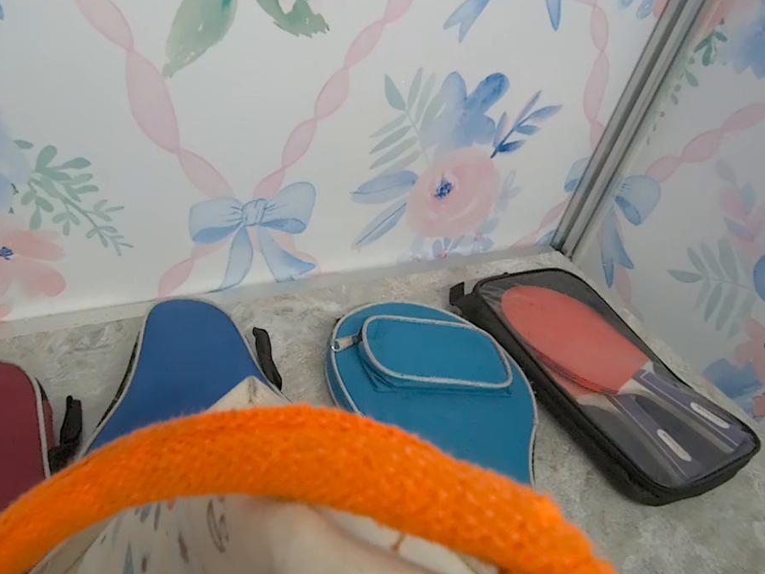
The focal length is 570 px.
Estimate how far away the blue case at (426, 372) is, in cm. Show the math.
Real span: about 19.5 cm
Edges: (333, 332), (535, 420)
Apparent span = sqrt((535 - 333)^2 + (420 - 332)^2) = 220 px
Distance from the camera = focal length * real span / apparent span = 570 * 19.5 / 220 = 50.5 cm
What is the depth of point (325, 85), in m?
0.550
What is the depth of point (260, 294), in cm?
62.6
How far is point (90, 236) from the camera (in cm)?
53.5
